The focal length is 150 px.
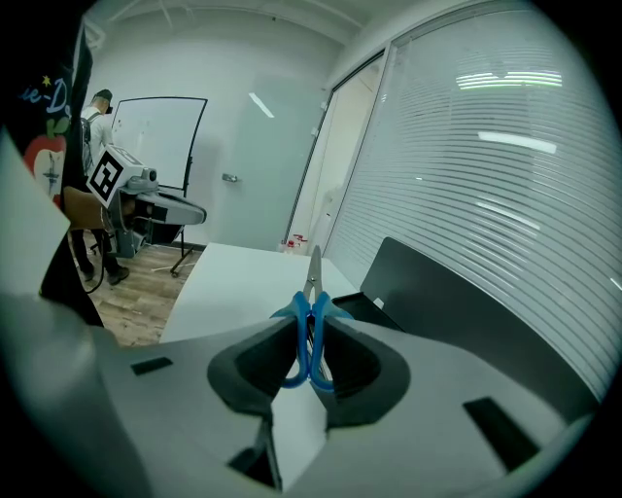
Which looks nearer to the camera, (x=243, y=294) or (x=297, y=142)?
(x=243, y=294)

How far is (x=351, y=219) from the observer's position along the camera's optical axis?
702 mm

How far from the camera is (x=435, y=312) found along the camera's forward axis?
0.926ft

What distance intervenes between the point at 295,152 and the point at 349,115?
2.347 feet

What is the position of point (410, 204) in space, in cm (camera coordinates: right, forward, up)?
(33.9, 43.0, 14.0)

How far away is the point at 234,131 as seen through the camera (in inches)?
48.63

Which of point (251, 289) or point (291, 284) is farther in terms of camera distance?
point (291, 284)

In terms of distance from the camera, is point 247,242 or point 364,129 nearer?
point 364,129

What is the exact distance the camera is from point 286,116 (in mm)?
1255

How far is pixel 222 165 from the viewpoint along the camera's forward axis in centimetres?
135.8

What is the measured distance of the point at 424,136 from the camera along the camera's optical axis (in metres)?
0.375

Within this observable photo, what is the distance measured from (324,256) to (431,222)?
0.592 meters

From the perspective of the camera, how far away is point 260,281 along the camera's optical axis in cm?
44.9

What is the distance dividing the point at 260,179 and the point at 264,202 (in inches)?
10.41

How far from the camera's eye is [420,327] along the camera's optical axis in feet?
1.015

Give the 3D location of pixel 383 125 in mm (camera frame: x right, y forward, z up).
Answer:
(356, 550, 585)

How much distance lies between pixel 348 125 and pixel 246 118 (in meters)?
1.097
